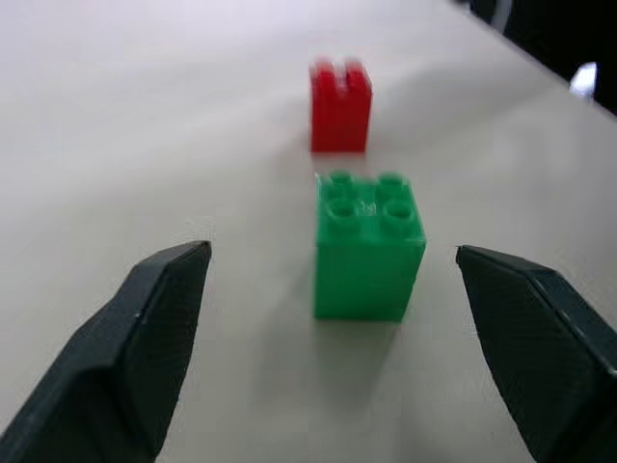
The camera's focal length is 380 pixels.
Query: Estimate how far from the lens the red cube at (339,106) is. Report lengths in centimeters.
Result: It's roughly 19.8cm from the lens.
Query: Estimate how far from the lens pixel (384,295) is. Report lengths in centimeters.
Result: It's roughly 12.2cm from the lens.
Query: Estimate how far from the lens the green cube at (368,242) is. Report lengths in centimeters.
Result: It's roughly 10.8cm from the lens.
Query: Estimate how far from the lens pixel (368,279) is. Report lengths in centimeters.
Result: It's roughly 11.8cm from the lens.
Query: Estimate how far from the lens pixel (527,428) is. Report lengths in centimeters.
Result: It's roughly 7.0cm from the lens.
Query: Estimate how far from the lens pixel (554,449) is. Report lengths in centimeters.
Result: It's roughly 6.4cm from the lens.
